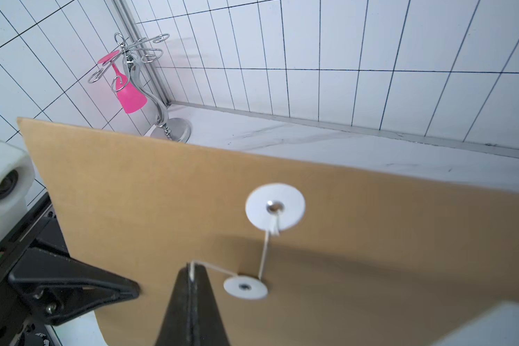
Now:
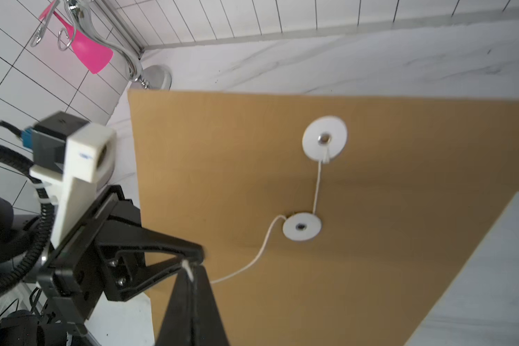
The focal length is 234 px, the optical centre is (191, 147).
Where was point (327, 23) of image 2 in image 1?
[327, 119]
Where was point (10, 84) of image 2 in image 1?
[57, 106]
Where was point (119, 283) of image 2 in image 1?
moved
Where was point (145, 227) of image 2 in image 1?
moved
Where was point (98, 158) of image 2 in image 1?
moved
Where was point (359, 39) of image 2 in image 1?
[352, 136]
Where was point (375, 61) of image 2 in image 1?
[363, 157]
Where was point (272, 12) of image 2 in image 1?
[284, 100]
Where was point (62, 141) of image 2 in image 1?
moved
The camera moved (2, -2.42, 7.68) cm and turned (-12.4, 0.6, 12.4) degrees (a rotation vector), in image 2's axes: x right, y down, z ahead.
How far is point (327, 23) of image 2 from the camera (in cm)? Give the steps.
Match in image 1: (327, 119)
Lens distortion: small, but non-square pixels can throw off triangulation
Estimated depth ~ 49.6 cm
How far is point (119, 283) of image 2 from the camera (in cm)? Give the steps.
Match in image 1: it moved, so can't triangulate
Estimated depth ~ 19.3 cm
